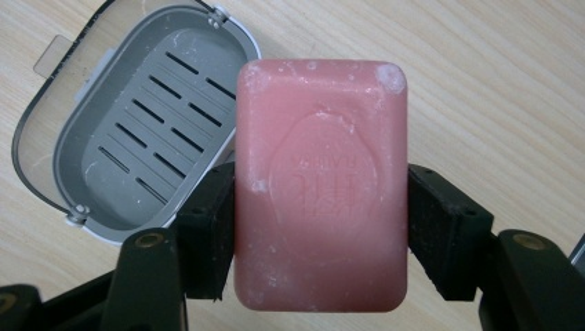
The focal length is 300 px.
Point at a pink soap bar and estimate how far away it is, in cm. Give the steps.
Location: (322, 168)
Opposite edges: (320, 59), (320, 311)
Size in the image = 311 - 59 = 252 px
True size: about 7.0 cm
Depth = focal length * true size / size in the image = 300 * 7.0 / 252 = 8.3 cm
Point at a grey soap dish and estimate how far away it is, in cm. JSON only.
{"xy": [127, 128], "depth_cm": 16.8}
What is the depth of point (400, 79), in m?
0.082
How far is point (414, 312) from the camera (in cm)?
20.8
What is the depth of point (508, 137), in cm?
20.9
